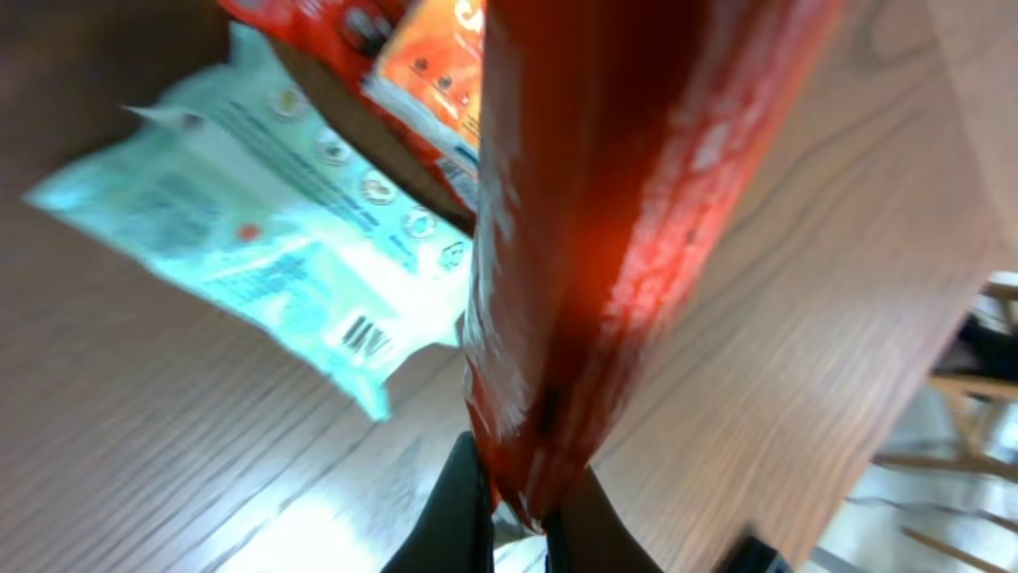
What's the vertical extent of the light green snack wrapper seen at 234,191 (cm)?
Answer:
It stands 3.6 cm high.
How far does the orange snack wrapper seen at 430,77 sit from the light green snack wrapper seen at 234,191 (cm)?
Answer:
About 7.0 cm.
